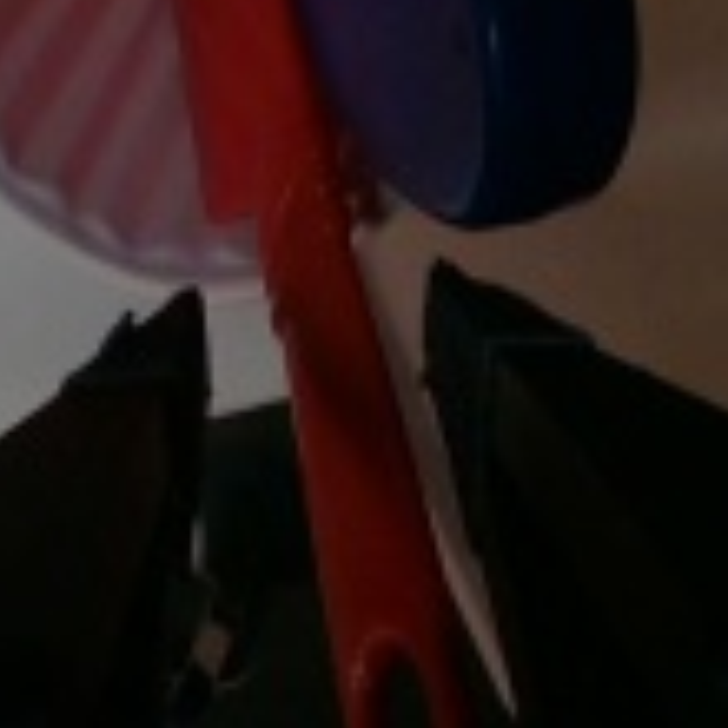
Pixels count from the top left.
The distance between the lens and the spot at (446,320) is 13.6 centimeters.
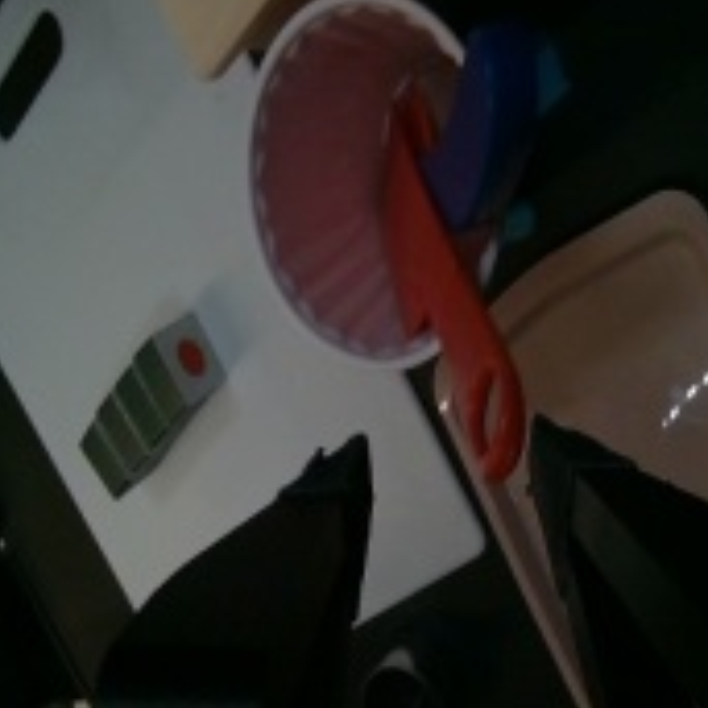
The distance between the lens and the pink plate at (672,358) is 28.7 centimeters.
